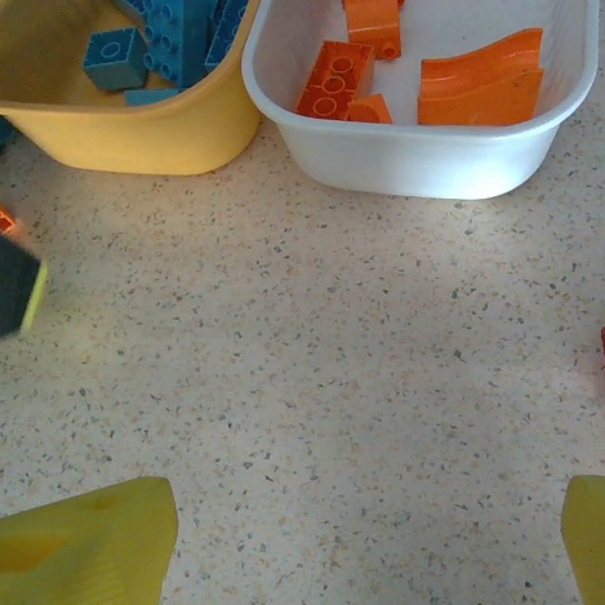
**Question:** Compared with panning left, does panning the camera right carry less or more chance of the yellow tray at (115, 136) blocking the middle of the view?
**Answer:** less

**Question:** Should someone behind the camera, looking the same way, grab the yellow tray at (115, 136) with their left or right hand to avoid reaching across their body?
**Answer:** left

